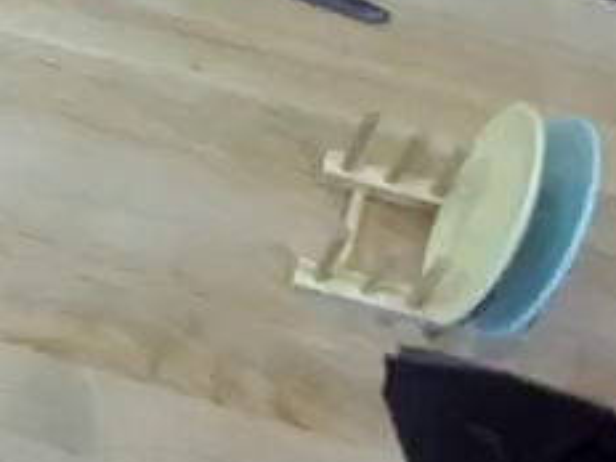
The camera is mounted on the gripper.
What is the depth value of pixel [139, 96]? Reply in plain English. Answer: About 0.566 m from the camera.
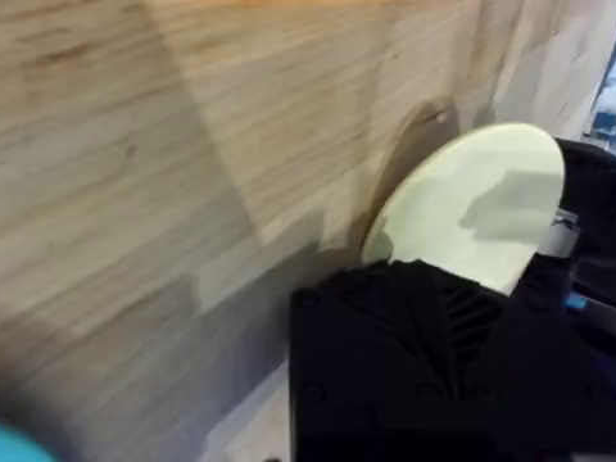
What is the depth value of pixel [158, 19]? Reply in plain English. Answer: About 0.083 m from the camera.
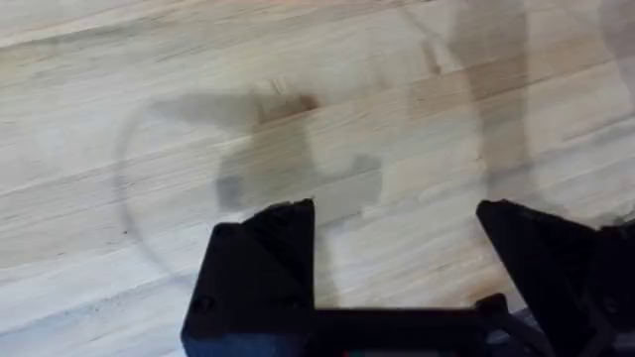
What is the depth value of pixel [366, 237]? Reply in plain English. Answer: About 0.463 m from the camera.
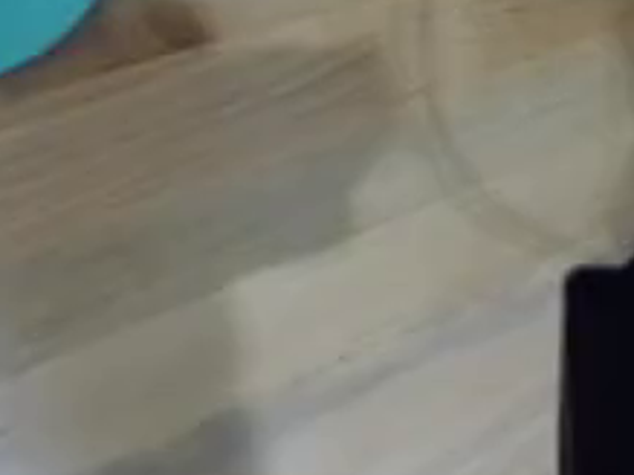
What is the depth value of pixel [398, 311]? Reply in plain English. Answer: About 0.450 m from the camera.
